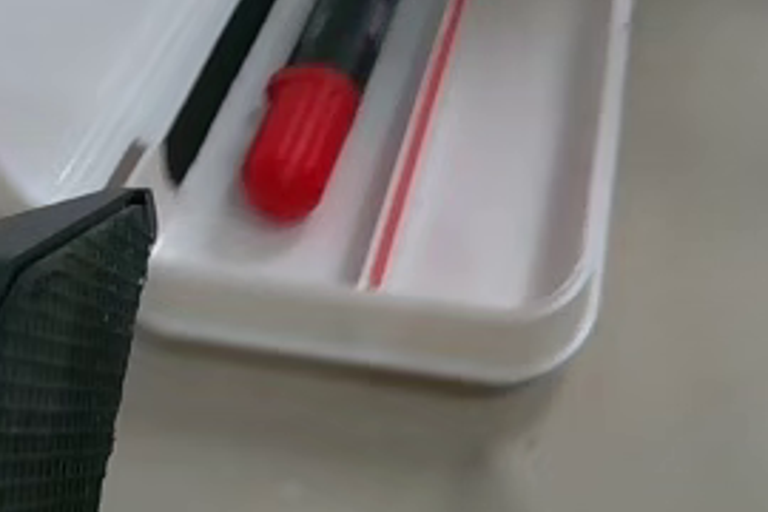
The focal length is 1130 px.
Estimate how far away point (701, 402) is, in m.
0.18
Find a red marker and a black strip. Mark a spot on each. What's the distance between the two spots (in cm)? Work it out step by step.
Red marker: pixel (311, 95), depth ≈ 22.1 cm
Black strip: pixel (228, 52), depth ≈ 23.3 cm
Offset across the image ≈ 2.1 cm
Depth offset = 23.3 - 22.1 = 1.2 cm
Straight-line distance = √(offset across the image² + depth offset²) = √(2.1² + 1.2²) = 2.4 cm
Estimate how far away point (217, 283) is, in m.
0.18
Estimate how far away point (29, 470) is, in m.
0.07
